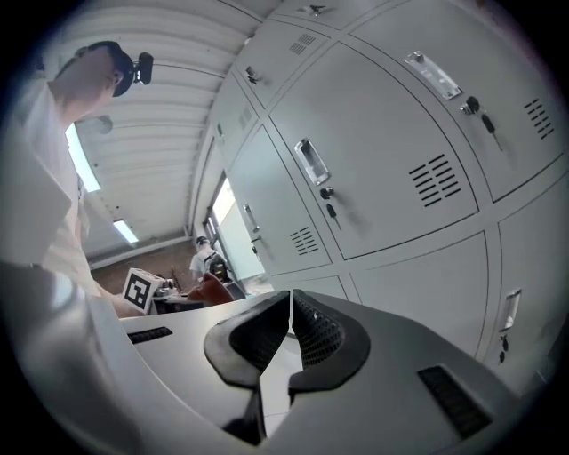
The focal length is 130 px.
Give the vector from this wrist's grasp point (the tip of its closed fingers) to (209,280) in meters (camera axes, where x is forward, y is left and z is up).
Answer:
(0.126, 0.147, -0.053)

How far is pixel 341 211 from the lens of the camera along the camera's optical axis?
280mm

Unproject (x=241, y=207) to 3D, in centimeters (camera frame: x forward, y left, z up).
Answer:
(55.4, 19.9, 8.1)

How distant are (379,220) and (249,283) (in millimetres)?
2562

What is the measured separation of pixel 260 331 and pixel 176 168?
2758 millimetres

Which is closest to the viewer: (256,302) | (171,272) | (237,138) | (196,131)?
(256,302)

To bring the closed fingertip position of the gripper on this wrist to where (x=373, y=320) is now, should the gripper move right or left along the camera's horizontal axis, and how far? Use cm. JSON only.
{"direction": "right", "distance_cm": 5.5}

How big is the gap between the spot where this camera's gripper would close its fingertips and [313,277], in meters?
0.285

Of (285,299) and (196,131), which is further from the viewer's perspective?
(196,131)

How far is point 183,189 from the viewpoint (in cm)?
231.3

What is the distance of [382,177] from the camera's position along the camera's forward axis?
0.698 feet

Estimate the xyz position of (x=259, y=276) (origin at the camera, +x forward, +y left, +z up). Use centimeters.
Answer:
(207.5, 46.9, -81.4)

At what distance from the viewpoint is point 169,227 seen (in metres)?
3.124

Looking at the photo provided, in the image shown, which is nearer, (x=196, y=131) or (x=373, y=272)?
(x=373, y=272)

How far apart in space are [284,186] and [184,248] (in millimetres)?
4023

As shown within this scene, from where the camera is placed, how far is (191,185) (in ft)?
7.600

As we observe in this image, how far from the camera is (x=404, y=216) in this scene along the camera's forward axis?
200mm

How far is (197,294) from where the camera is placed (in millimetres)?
207

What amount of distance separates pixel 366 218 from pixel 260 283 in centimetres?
213.9

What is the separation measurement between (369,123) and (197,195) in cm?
317.6

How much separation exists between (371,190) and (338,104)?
0.206 meters

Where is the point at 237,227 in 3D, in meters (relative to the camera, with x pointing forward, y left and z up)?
(2.210, 0.856, -0.010)

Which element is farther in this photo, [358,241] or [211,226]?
[211,226]

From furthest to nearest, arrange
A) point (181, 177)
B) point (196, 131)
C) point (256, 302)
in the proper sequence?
point (181, 177) → point (196, 131) → point (256, 302)

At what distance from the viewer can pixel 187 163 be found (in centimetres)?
183.9

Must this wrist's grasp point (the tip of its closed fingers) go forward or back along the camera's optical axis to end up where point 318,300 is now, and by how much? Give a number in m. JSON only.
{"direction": "back", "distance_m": 0.020}

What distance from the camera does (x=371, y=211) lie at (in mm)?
239
